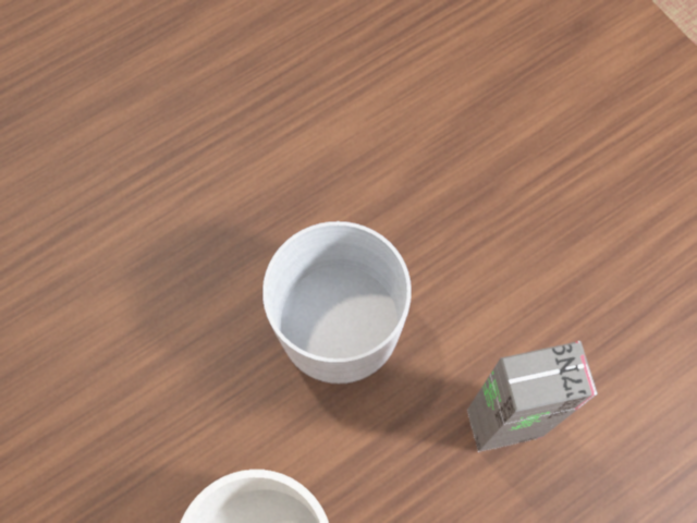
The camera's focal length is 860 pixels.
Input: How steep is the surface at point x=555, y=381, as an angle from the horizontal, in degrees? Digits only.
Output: 0
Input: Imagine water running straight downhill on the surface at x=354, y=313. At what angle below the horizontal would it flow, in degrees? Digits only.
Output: 0
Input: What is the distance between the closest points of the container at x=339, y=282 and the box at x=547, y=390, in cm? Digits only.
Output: 5
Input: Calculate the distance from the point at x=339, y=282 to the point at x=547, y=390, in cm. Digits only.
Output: 16
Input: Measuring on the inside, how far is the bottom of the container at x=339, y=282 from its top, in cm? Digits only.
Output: 5
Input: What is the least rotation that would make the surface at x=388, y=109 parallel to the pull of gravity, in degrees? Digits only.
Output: 90
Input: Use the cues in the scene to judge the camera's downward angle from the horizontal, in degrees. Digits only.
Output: 70
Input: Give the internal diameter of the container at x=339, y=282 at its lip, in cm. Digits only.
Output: 7
